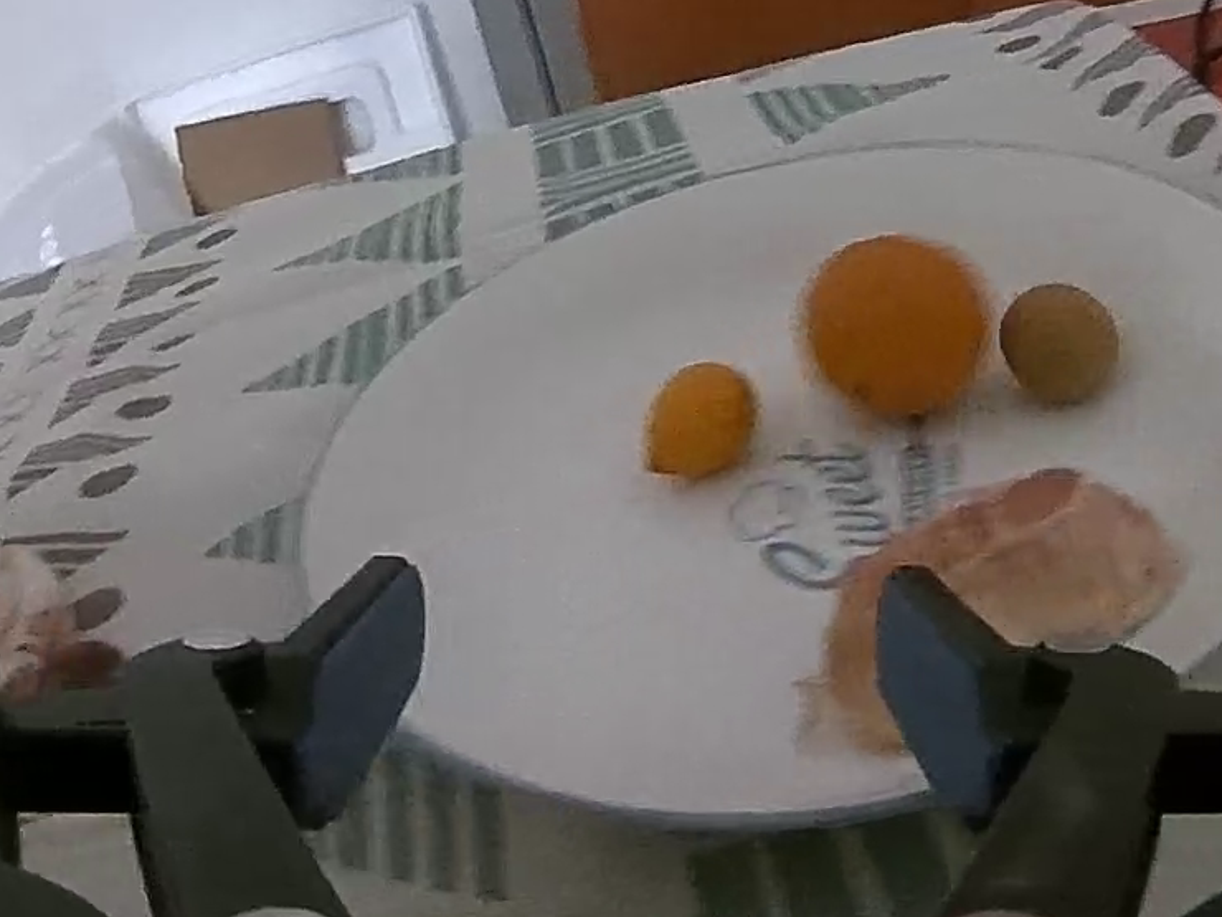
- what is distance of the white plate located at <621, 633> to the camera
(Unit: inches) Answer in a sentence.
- The white plate located at <621, 633> appears at a camera distance of 9.4 in.
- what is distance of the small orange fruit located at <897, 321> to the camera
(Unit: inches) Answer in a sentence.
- The small orange fruit located at <897, 321> appears at a camera distance of 10.0 in.
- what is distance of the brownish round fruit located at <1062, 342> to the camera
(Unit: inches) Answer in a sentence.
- The brownish round fruit located at <1062, 342> appears at a camera distance of 10.0 in.
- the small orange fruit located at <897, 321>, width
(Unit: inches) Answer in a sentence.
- Edge to edge, the small orange fruit located at <897, 321> spans 1.6 in.
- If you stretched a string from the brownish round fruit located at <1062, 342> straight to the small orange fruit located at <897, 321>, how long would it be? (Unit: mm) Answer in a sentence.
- distance from the brownish round fruit located at <1062, 342> to the small orange fruit located at <897, 321> is roughly 37 mm
